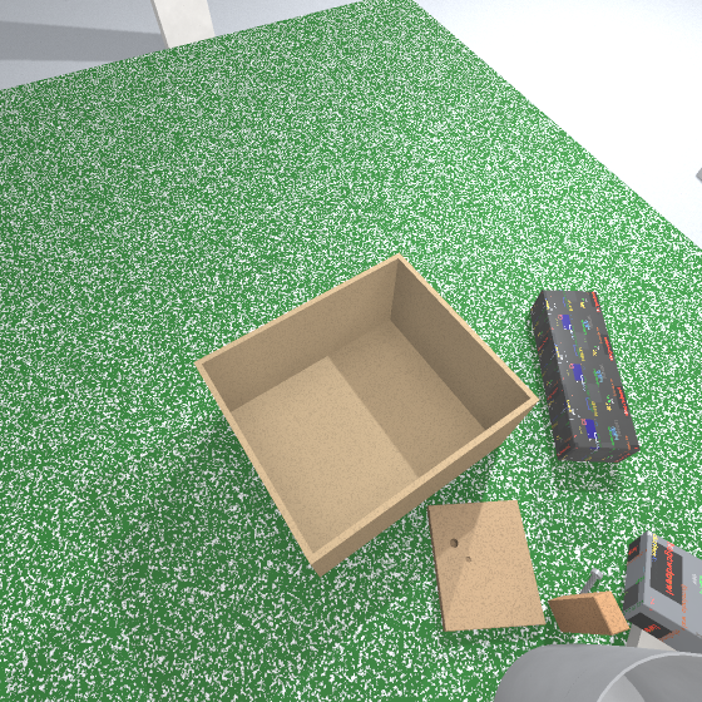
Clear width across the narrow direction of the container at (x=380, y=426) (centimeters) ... 17.7
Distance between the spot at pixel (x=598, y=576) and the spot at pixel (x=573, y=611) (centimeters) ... 6.2
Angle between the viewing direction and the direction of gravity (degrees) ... 30
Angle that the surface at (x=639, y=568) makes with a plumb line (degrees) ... 1
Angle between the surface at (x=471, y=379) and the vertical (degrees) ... 0
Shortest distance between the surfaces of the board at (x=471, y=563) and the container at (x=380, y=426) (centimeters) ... 0.6
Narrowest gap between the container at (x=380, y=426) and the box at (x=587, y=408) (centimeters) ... 5.4
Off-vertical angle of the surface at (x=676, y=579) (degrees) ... 69
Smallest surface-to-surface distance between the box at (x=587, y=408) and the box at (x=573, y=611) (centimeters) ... 12.1
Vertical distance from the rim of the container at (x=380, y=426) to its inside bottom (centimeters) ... 10.6
